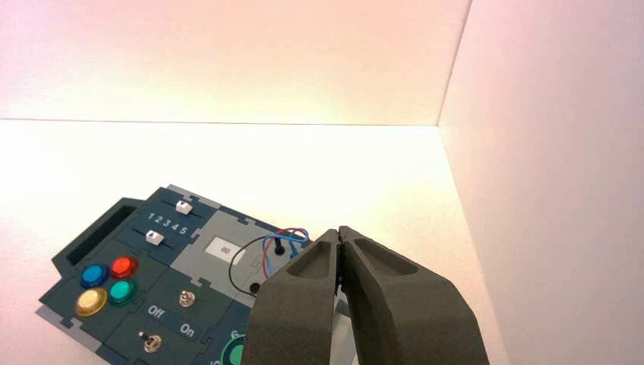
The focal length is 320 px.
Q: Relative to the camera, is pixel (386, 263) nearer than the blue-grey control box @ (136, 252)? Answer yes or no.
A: Yes
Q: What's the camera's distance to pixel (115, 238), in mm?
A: 438 mm
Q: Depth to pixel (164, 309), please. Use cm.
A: 37.0 cm
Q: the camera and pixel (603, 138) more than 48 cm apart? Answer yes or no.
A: No
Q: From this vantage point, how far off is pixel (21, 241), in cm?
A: 53.7 cm
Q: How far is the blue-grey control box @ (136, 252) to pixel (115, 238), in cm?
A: 4.4 cm
